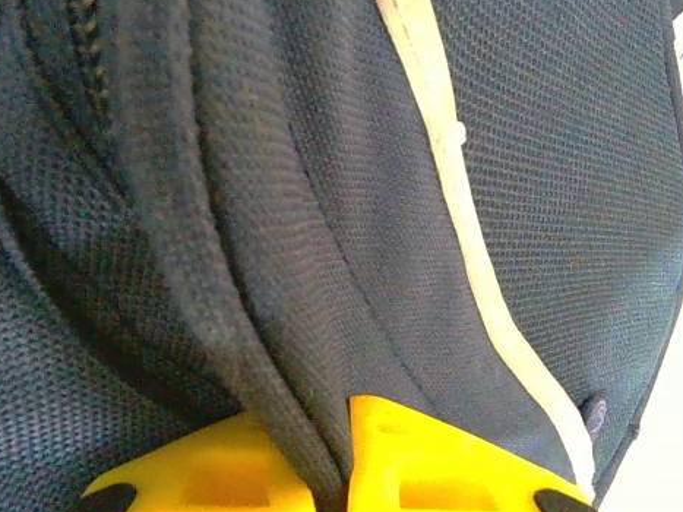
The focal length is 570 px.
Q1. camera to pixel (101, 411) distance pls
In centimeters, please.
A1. Around 7.5 cm.

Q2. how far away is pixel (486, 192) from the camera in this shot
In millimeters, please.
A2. Around 124 mm.

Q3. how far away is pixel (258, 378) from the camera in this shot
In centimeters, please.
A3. Around 6.2 cm.

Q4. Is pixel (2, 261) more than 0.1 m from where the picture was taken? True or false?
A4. False.

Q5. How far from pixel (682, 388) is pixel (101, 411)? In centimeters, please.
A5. Around 81.5 cm.

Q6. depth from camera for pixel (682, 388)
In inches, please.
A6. Around 28.7 in.

